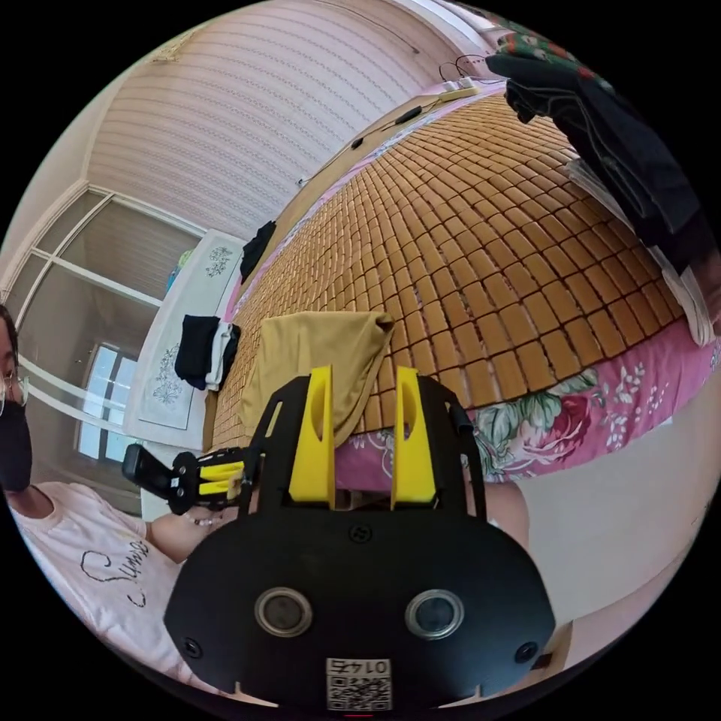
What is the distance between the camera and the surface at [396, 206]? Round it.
30 cm
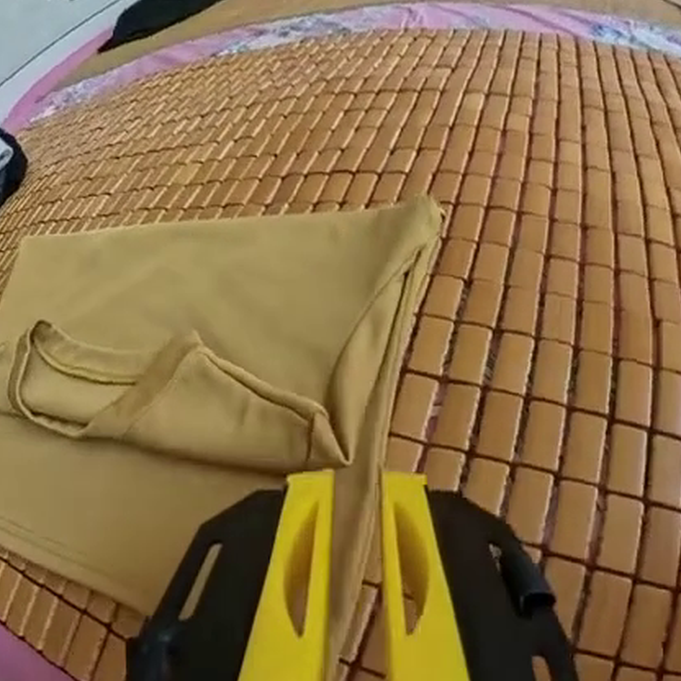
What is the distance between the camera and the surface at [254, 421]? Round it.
25 cm
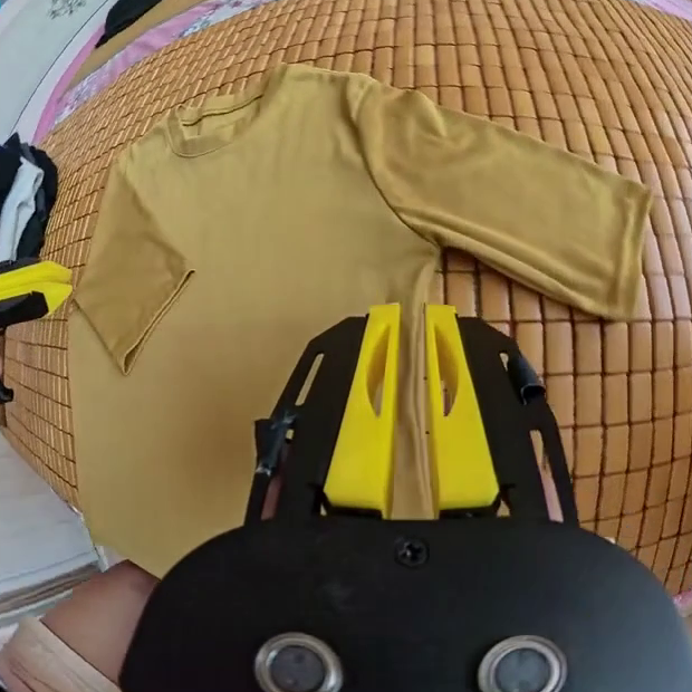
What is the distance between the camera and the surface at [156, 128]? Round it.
34 cm
